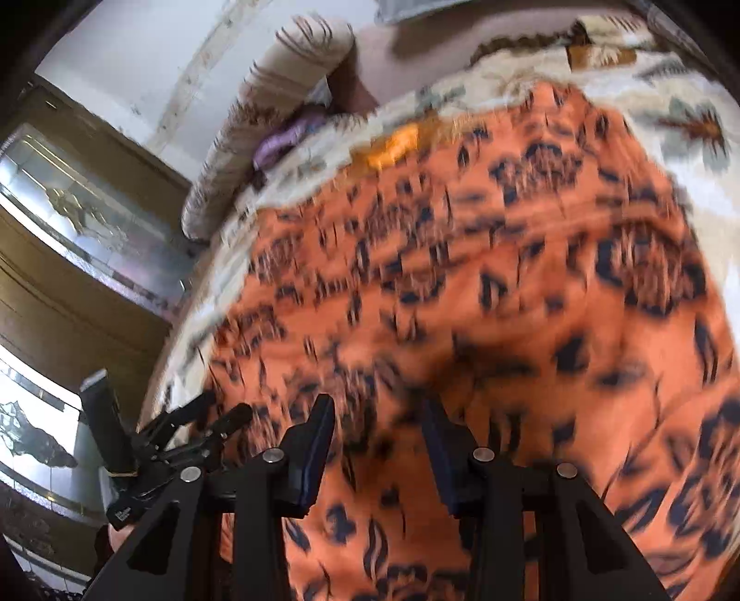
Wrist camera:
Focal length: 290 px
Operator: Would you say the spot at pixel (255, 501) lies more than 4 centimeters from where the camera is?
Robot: Yes.
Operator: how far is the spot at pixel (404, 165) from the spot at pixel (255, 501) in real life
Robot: Approx. 28.4 centimeters.
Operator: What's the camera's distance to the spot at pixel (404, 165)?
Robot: Approx. 24.8 centimeters.
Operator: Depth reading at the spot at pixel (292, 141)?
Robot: Approx. 51.6 centimeters.
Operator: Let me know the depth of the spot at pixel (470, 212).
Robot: Approx. 17.7 centimeters.
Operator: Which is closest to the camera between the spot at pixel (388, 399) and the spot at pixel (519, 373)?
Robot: The spot at pixel (519, 373).
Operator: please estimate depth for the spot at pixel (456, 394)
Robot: Approx. 13.4 centimeters.
